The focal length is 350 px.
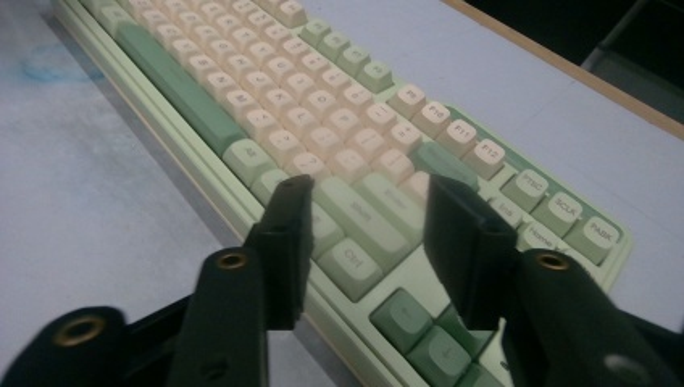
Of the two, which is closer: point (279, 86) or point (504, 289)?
point (504, 289)

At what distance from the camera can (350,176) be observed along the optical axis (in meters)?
0.17

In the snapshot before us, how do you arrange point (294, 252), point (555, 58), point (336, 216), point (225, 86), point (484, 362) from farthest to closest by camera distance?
point (555, 58) → point (225, 86) → point (336, 216) → point (484, 362) → point (294, 252)

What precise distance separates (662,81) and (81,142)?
1.73m

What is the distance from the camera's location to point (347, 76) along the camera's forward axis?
0.739ft

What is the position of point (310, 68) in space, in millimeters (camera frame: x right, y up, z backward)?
(-19, 76, -213)

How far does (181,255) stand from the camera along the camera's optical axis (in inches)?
6.20

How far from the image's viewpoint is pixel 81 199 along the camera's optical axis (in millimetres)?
164

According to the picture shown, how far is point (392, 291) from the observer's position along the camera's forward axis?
5.65 inches

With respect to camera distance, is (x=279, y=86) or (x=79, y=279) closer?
(x=79, y=279)

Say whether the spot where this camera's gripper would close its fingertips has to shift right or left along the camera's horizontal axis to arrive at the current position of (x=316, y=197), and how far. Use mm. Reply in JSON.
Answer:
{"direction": "left", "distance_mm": 20}

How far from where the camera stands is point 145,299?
143mm

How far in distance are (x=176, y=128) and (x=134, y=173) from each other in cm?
3.2

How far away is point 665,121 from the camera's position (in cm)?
37.6

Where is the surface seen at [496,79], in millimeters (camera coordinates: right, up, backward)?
(145, 106, -327)

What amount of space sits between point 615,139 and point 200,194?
1.117 ft

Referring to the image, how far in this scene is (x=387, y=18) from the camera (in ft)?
1.20

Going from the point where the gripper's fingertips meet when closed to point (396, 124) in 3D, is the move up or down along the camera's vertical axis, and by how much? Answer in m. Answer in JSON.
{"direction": "up", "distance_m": 0.045}

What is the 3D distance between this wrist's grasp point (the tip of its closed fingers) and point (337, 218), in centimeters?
4.5

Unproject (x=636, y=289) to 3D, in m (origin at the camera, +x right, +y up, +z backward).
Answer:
(0.172, -0.056, -0.202)

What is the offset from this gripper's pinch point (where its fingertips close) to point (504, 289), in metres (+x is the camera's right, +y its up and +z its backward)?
(0.027, -0.015, 0.035)

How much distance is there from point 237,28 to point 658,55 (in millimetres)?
1609

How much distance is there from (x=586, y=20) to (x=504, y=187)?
1582 mm

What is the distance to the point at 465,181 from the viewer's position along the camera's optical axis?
0.18 m

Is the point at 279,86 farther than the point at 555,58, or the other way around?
the point at 555,58

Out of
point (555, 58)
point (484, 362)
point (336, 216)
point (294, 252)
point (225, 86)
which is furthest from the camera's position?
point (555, 58)

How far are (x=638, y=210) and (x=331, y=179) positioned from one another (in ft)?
0.77
